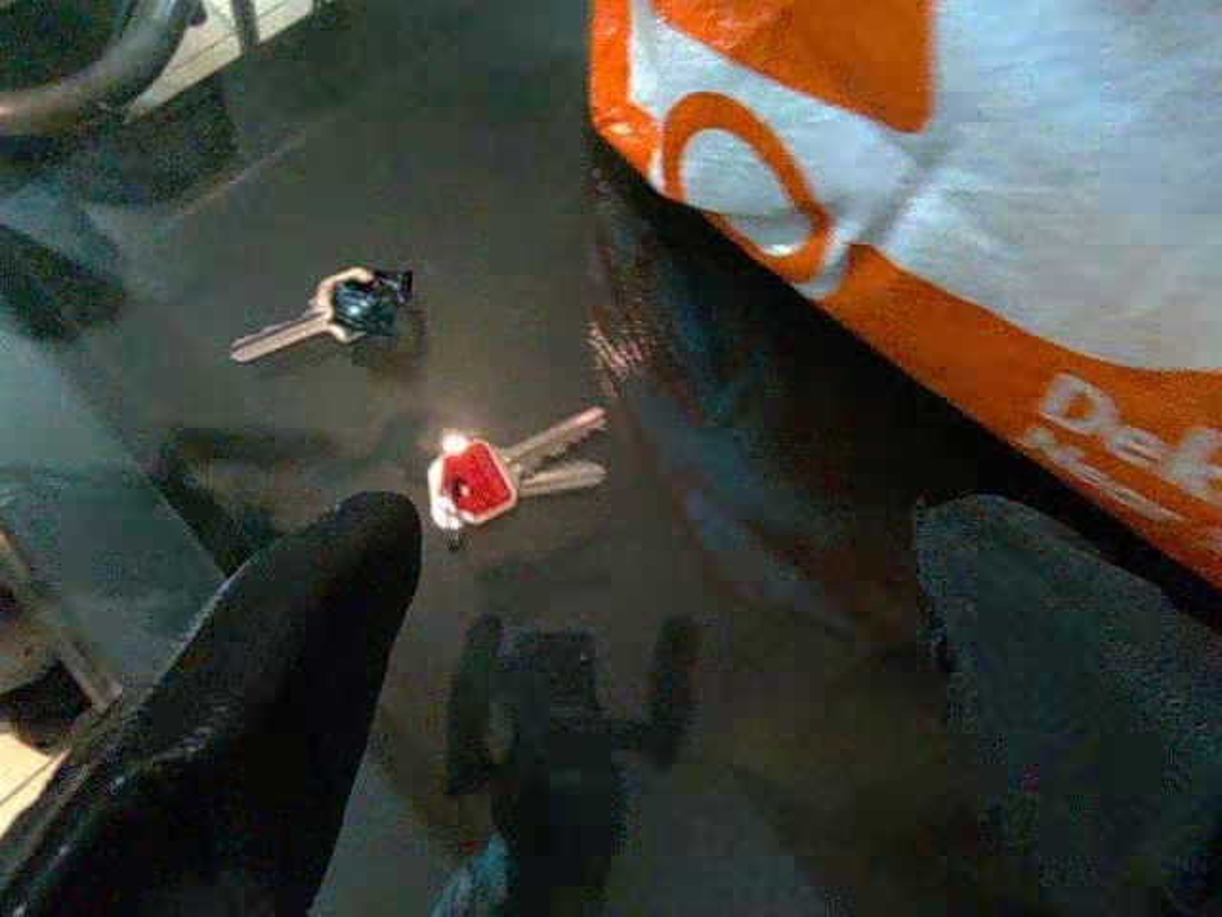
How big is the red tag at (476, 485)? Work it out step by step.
Actual size ~ 1.7 cm
Opposite edges: (461, 454), (492, 517)
Size in the image = sqrt((492 - 461)**2 + (517 - 454)**2) = 70 px
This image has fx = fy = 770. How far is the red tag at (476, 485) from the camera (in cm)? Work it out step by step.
Distance = focal length * actual size / size in the image = 770 * 1.7 / 70 = 18.7 cm
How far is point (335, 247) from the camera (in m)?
0.202
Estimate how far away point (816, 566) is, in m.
0.190
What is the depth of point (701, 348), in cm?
20.5
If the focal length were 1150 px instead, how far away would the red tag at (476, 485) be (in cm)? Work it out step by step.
Distance = focal length * actual size / size in the image = 1150 * 1.7 / 70 = 27.9 cm
